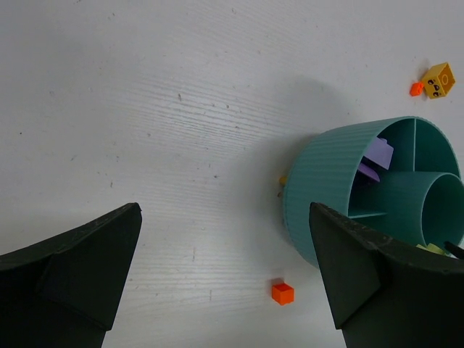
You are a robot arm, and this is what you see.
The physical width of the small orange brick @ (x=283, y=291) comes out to 2.1 centimeters.
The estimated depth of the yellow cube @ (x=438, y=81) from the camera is 35.4 centimeters.
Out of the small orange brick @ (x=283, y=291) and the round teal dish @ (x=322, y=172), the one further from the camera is the small orange brick.
